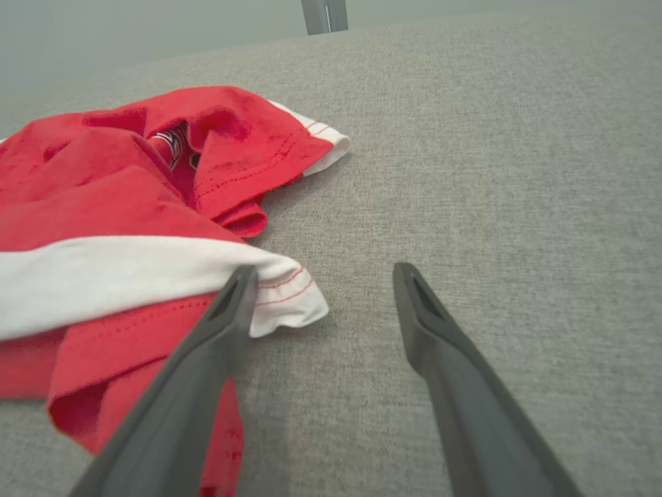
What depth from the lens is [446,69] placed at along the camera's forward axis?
0.211m

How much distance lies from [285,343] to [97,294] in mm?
60

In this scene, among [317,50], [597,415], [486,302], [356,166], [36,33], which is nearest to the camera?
[597,415]

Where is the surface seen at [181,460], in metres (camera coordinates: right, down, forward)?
(-0.026, 0.037, 0.057)

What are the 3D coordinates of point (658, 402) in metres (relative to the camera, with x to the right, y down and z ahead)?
(0.089, 0.042, 0.093)

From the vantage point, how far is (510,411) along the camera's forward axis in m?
0.063

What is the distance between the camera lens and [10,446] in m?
0.111

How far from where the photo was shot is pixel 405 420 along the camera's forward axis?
99 mm

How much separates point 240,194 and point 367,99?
0.350ft

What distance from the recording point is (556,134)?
6.24 inches

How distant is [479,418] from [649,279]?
9.2cm

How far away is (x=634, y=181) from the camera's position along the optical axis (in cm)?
13.7

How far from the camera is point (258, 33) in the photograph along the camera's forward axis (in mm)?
597

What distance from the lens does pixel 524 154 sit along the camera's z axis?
0.153m

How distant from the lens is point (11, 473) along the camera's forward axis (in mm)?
106

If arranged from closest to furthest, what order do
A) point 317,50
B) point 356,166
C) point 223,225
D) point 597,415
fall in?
point 597,415, point 223,225, point 356,166, point 317,50

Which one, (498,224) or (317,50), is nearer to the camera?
(498,224)

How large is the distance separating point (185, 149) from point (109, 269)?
0.263ft

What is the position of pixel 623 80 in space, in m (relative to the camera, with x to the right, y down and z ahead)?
(0.153, -0.088, 0.179)

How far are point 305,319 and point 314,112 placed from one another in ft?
0.453

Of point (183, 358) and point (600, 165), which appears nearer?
point (183, 358)

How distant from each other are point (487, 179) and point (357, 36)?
7.73 inches

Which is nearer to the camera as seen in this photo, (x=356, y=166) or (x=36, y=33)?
(x=356, y=166)
